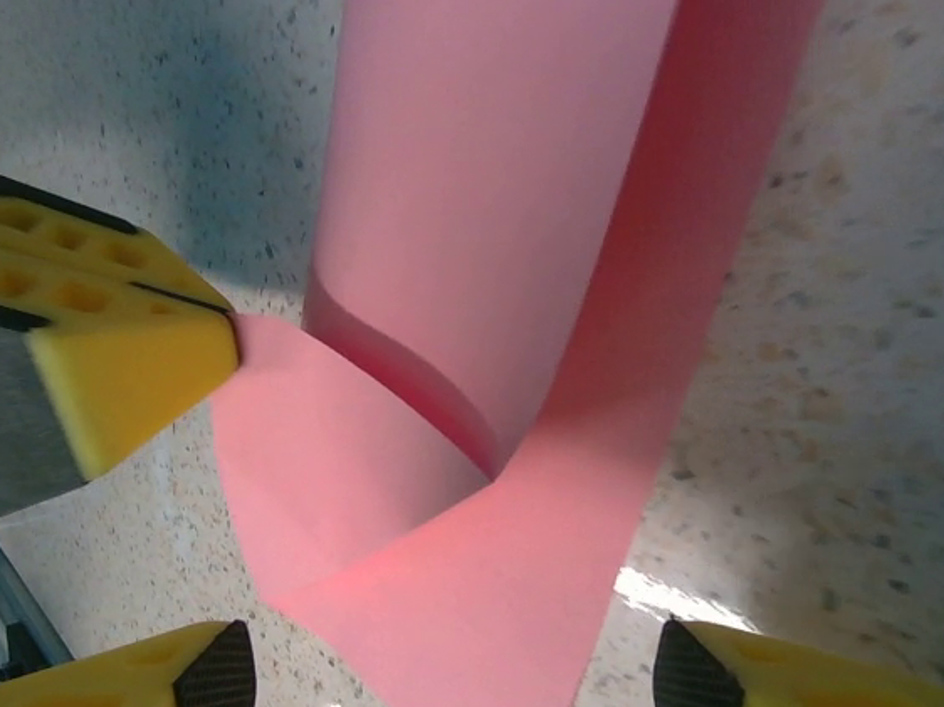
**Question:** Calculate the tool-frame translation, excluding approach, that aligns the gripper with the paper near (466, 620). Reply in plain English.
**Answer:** Shift 0.003 m to the right and 0.033 m down.

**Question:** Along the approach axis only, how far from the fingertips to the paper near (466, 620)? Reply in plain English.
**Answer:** Roughly 0.041 m.

